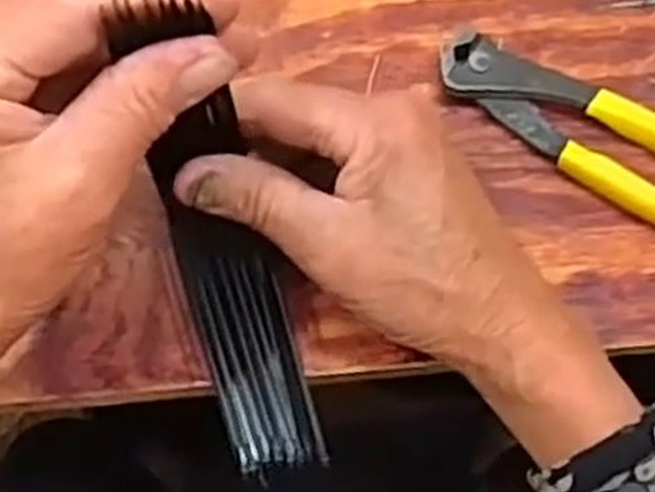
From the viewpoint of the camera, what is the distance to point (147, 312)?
38.8 centimetres

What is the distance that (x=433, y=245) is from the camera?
331 millimetres

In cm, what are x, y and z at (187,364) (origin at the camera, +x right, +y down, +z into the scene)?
(-5.1, 4.3, 38.1)

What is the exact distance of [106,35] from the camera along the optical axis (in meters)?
0.28

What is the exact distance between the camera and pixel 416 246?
33.1 centimetres

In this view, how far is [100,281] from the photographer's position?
0.39m

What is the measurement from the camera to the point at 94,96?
28.9 cm

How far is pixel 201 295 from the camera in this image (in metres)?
0.39

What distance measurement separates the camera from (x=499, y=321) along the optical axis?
0.33 meters

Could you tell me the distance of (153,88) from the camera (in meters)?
0.29

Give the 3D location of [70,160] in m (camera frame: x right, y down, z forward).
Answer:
(-0.068, -0.023, 0.280)

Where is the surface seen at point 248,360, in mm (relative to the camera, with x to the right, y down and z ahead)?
(-29, 42, 384)

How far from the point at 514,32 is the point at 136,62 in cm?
20.6

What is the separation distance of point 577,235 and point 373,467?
76.0 centimetres

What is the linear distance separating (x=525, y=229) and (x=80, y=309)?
173 millimetres

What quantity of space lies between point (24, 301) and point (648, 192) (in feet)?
0.79
